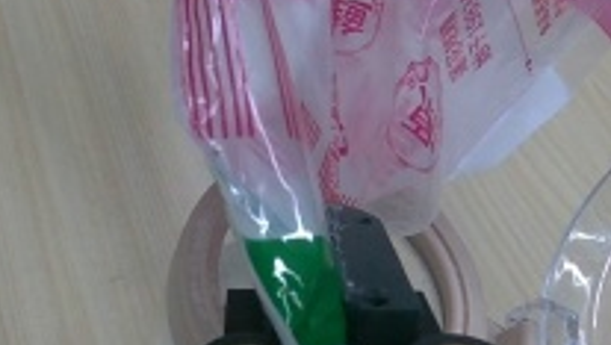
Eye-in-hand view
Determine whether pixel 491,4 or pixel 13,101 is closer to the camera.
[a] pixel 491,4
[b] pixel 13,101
a

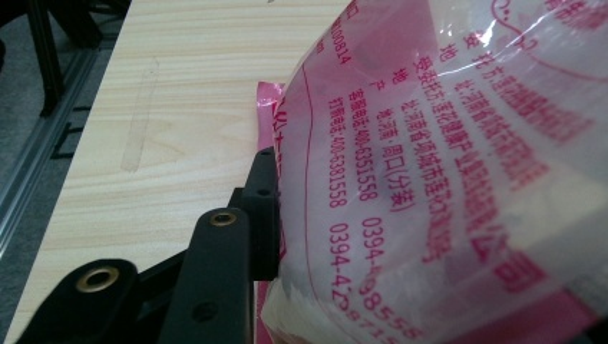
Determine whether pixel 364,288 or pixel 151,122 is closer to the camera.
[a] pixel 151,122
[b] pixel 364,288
b

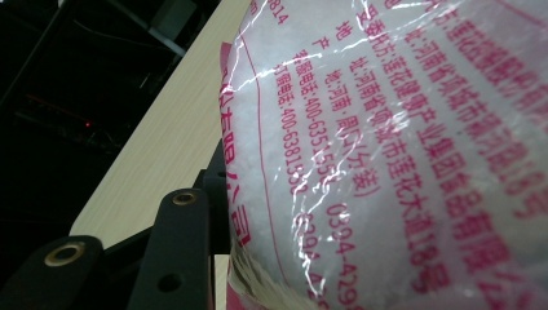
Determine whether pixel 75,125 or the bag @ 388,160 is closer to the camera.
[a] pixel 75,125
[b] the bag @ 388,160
b

